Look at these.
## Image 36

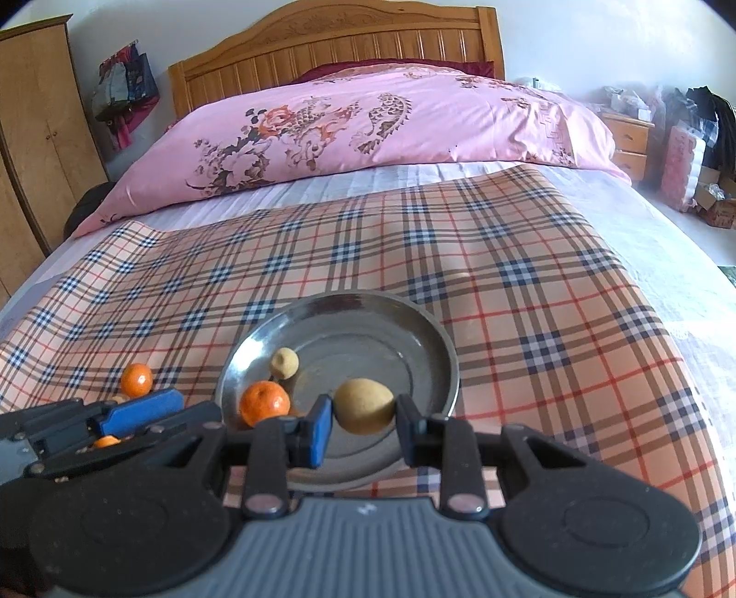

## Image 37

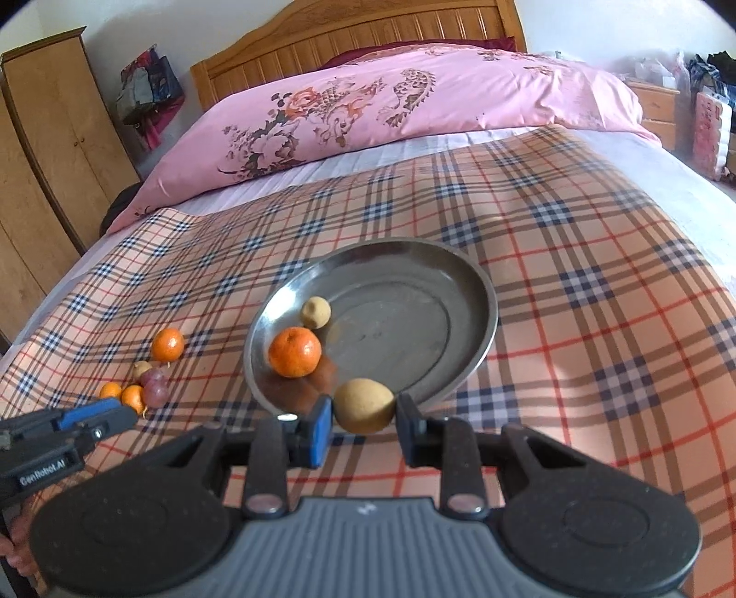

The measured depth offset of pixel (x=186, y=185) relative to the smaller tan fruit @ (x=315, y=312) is 20.9 in.
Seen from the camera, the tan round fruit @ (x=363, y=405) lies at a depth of 5.2 in.
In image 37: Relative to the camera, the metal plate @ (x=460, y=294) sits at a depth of 11.2 in.
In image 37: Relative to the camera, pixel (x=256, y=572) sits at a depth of 1.5 in.
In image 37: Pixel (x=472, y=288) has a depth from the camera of 10.8 in.
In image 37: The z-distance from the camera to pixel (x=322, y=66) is 58.2 in.
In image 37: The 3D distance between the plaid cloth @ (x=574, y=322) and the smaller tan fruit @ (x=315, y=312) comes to 8.5 in.
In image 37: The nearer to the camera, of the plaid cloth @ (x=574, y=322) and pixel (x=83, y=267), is the plaid cloth @ (x=574, y=322).
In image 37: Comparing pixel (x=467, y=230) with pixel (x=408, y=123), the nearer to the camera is pixel (x=467, y=230).
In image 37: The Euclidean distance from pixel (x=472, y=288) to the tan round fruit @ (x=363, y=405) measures 7.0 in.
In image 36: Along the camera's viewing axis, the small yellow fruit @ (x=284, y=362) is 12.0 in out.
